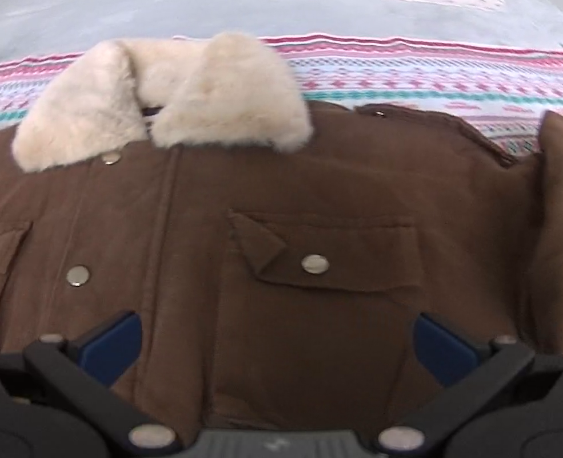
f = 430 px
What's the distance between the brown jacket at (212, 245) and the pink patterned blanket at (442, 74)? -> I get 13 inches.
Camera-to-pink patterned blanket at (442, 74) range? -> That's 16 inches.
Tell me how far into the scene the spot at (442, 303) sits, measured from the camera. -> The depth is 9 inches.
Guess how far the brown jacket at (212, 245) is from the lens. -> Its depth is about 10 inches.
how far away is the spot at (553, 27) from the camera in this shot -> It's roughly 21 inches from the lens.
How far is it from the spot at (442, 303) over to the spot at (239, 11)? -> Looks like 20 inches.
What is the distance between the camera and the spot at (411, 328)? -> Roughly 8 inches.
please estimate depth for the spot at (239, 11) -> I'd estimate 22 inches.
